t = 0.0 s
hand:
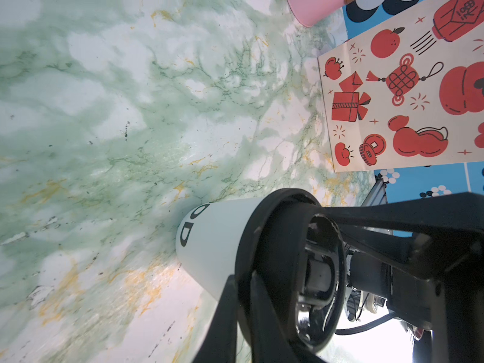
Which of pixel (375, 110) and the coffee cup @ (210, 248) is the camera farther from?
pixel (375, 110)
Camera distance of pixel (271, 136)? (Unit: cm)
roughly 27.6 centimeters
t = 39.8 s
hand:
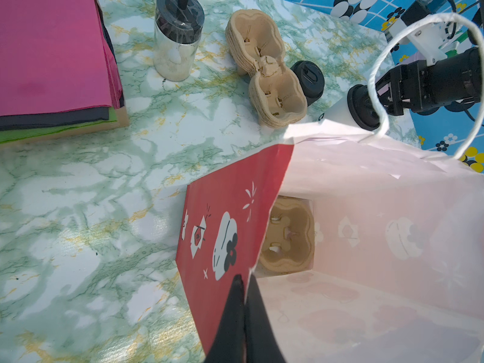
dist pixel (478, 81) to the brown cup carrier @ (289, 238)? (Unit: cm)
roughly 32.4 centimeters
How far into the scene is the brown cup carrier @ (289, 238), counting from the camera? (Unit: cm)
roughly 38.3 centimeters
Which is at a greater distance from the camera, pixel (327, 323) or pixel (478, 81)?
pixel (478, 81)
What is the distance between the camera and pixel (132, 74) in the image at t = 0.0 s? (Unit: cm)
roughly 16.3 centimeters
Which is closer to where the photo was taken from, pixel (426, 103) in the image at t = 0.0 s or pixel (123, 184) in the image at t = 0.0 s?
pixel (123, 184) in the image at t = 0.0 s
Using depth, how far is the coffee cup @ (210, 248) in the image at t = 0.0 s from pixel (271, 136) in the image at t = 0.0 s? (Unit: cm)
roughly 18.2 centimeters
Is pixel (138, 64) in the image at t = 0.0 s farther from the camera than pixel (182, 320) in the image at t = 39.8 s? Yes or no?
no
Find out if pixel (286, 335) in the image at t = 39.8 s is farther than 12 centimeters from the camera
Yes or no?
yes
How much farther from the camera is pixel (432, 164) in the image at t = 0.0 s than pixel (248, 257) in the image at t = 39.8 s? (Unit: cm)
19.4 centimeters
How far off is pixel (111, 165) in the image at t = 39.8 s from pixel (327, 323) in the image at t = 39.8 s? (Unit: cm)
roughly 32.0 centimeters
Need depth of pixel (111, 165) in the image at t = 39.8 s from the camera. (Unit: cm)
roughly 29.3 centimeters
